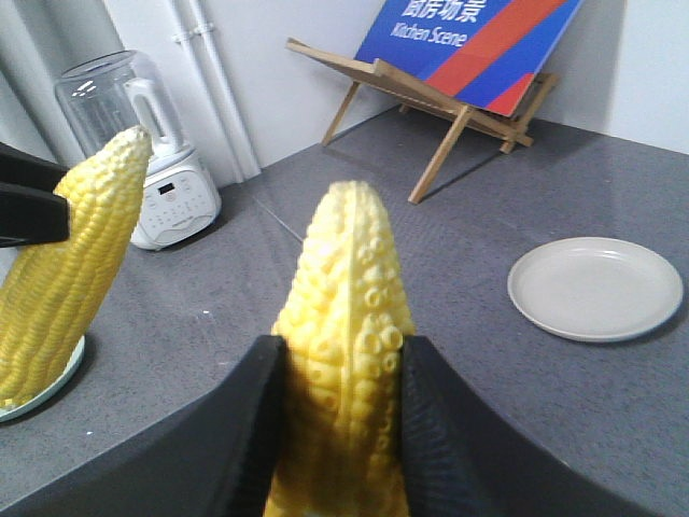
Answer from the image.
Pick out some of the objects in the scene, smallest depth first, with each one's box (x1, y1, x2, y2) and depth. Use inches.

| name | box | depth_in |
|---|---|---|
| white plate | [508, 237, 683, 341] | 27.4 |
| wooden stand | [286, 39, 558, 204] | 37.0 |
| blue and red sign | [355, 0, 582, 116] | 37.1 |
| white blender | [55, 51, 221, 250] | 39.6 |

